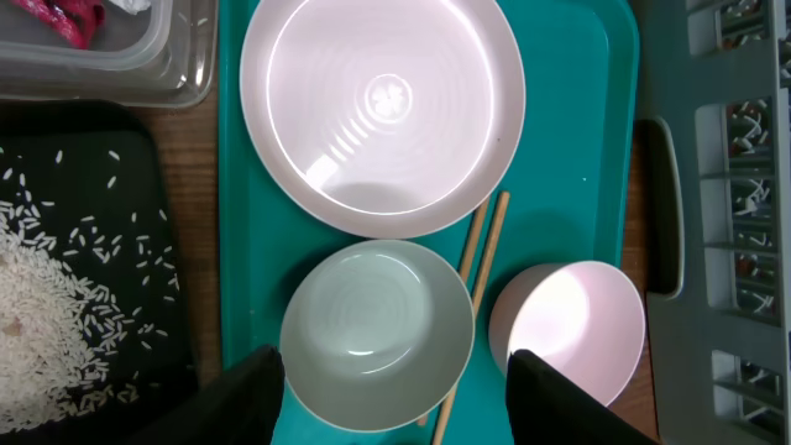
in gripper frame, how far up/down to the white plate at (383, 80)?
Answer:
4.0 centimetres up
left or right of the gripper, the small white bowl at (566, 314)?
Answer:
Right
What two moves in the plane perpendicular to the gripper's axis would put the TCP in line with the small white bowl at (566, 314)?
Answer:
14.1 centimetres right, then 14.2 centimetres down
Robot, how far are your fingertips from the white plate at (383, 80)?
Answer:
Approximately 21.3 centimetres
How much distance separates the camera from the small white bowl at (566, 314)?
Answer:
Approximately 33.1 centimetres
